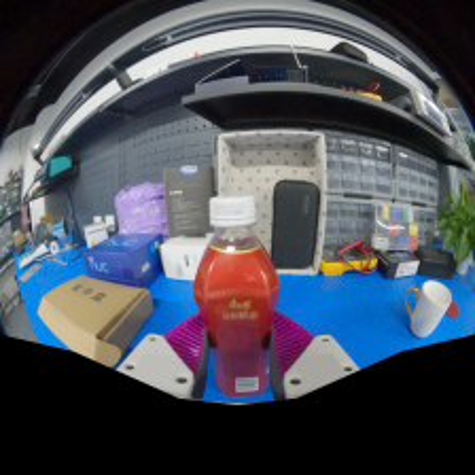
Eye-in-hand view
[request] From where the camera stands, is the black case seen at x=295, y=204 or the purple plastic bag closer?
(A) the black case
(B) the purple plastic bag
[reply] (A) the black case
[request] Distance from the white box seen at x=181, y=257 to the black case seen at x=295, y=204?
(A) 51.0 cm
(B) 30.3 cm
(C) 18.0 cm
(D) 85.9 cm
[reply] (B) 30.3 cm
